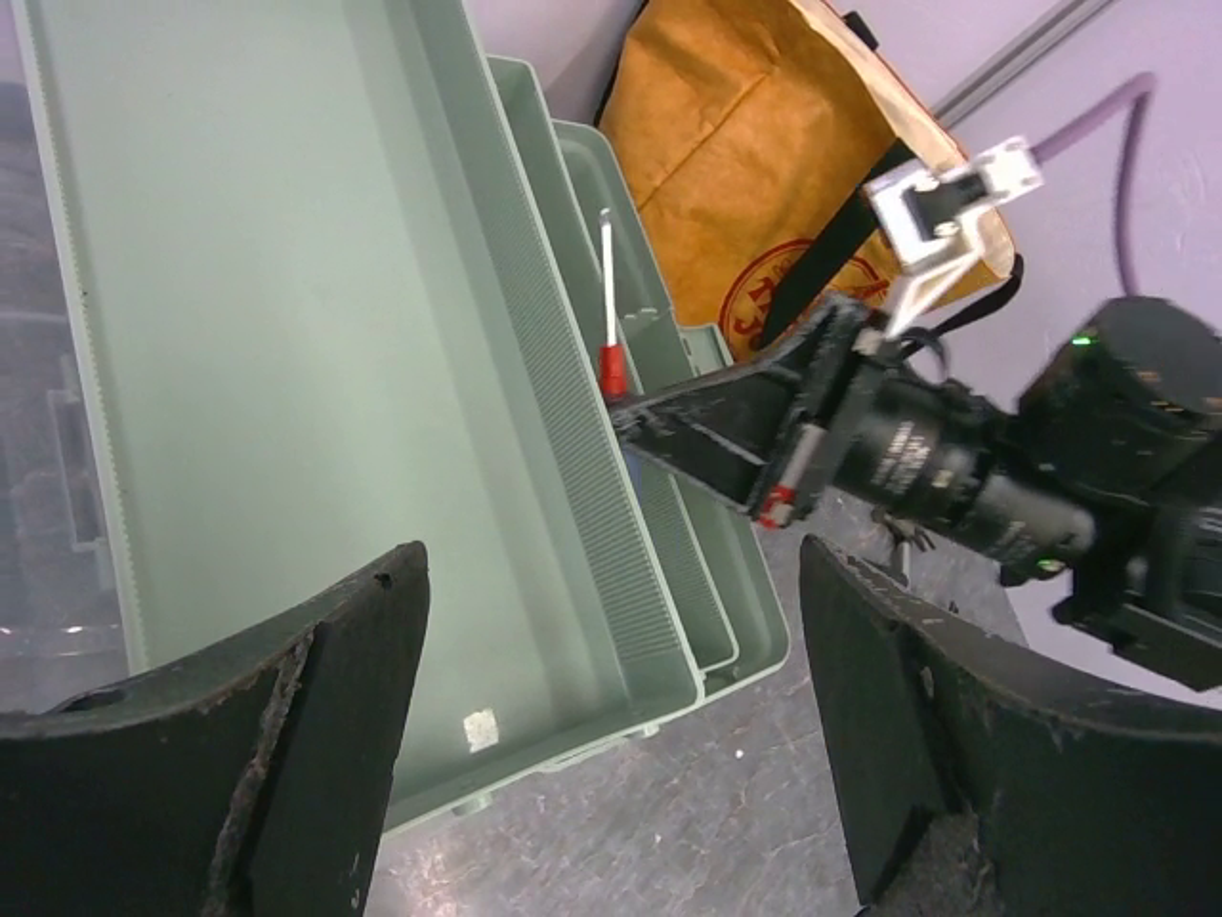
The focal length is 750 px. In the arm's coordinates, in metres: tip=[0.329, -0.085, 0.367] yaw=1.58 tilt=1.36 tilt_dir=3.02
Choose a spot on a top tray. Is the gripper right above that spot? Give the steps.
Top tray: at (287, 383)
Where the gripper would land: (409, 671)
Offset right in the image ≈ -0.057 m
Offset up in the image ≈ 0.094 m
Image right, in the arm's axes = (cos(yaw), sin(yaw)) = (cos(1.58), sin(1.58)) = (-0.009, 1.000)
Image up, in the arm's axes = (-sin(yaw), cos(yaw)) = (-1.000, -0.009)
Move = offset right × image right + offset up × image up = -0.057 × (-0.009, 1.000) + 0.094 × (-1.000, -0.009) = (-0.093, -0.058) m
New position = tip + move = (0.329, -0.085) + (-0.093, -0.058) = (0.236, -0.143) m
Length of the move = √((-0.093)² + (-0.058)²) = 0.110 m
Lined up (within 0.02 m)? 0.110 ≥ 0.02, so no
